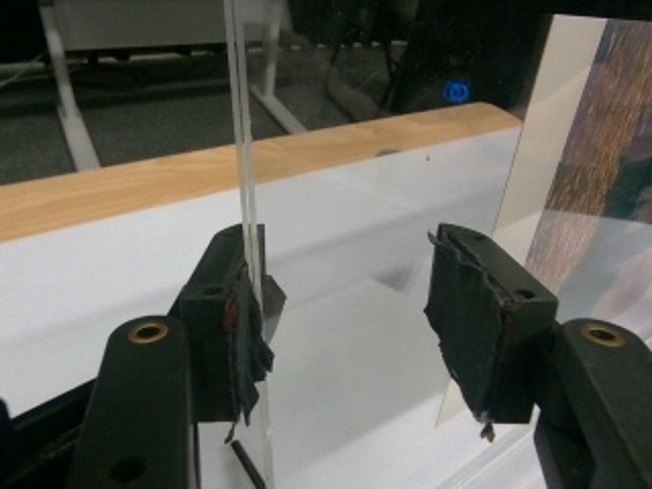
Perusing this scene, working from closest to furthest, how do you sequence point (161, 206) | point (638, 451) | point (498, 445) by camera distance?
point (638, 451) < point (498, 445) < point (161, 206)

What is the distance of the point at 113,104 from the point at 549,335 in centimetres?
186.4

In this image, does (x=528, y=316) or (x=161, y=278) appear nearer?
(x=528, y=316)

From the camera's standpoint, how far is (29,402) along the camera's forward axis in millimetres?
209

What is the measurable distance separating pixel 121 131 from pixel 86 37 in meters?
0.313

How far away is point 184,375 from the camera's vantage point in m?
0.061

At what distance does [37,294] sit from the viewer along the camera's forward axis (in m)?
0.254

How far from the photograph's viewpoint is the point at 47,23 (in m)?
1.267

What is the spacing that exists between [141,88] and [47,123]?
1.385ft

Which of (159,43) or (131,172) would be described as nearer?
(131,172)

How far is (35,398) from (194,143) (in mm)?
1438

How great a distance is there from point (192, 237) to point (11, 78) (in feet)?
6.027

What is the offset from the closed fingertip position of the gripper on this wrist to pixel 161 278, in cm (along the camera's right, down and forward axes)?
(-11.1, 1.5, 16.7)

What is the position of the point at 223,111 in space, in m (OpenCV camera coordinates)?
(-0.415, -0.538, 1.756)

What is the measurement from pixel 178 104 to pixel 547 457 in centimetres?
186.9

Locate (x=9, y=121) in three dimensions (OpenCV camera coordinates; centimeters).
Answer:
(-109.6, -42.7, 146.4)

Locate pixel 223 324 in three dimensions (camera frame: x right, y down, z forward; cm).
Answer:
(-1.7, 1.4, 7.4)

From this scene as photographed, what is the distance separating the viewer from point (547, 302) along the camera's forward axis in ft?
0.245

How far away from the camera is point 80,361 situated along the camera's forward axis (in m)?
0.229

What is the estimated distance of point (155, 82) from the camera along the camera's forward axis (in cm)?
182.8

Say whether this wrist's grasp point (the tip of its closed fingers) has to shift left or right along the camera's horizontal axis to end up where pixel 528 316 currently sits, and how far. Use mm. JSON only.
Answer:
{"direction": "right", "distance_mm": 28}

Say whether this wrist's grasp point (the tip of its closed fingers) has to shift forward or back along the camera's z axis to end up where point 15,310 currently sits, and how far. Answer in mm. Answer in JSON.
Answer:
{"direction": "forward", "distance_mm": 130}

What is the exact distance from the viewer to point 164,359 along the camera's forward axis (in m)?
0.063

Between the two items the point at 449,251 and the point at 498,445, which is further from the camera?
the point at 498,445

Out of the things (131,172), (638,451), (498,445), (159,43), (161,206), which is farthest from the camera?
(159,43)

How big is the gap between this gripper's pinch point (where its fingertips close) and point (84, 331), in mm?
197

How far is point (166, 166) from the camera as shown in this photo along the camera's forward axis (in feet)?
1.306
